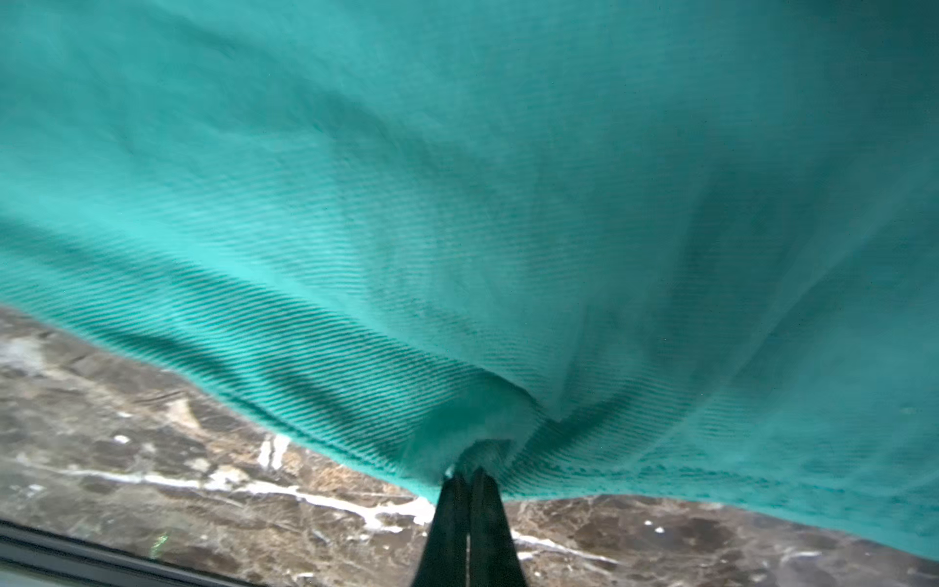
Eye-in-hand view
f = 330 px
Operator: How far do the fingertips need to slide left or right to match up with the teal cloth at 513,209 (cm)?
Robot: right by 1.0 centimetres
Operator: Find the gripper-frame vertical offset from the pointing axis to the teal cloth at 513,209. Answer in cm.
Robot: up by 7.1 centimetres
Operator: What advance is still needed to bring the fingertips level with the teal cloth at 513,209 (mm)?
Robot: 13 millimetres
